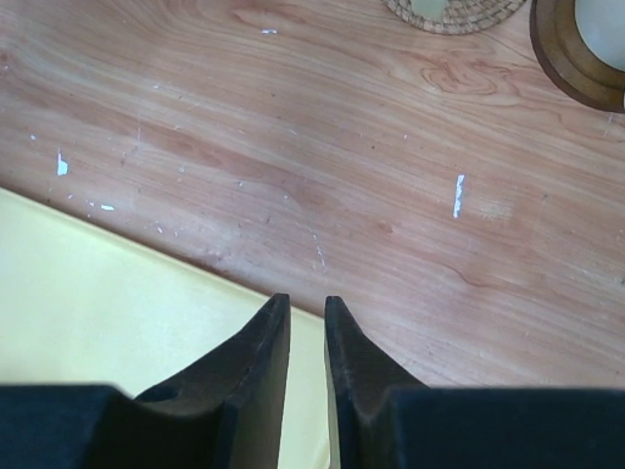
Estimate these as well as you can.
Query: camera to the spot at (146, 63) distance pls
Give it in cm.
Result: Close to 30.9 cm.
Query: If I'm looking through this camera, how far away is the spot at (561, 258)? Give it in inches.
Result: Maybe 10.8 in.
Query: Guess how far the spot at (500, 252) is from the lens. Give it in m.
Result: Its depth is about 0.278 m.
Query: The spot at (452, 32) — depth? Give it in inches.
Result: Somewhere near 11.2 in.
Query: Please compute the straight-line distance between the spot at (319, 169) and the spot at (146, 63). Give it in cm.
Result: They're about 13.3 cm apart.
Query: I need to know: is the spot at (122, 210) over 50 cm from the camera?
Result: no
